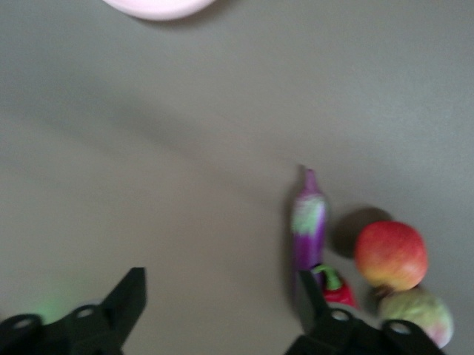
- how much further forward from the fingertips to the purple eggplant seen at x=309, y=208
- 16.6 cm
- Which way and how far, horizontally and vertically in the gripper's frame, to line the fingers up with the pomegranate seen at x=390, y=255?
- right by 17.3 cm, down by 3.1 cm
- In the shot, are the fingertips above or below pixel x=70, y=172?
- below
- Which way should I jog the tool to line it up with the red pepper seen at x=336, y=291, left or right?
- right
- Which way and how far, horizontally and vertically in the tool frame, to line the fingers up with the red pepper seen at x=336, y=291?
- right by 13.5 cm, down by 9.8 cm
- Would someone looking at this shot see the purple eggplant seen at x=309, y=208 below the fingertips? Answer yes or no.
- no
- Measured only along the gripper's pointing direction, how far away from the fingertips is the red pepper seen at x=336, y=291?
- 19.4 cm
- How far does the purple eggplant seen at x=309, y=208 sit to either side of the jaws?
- right by 9.1 cm
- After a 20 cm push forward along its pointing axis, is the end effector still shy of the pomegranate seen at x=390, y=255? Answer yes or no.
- no
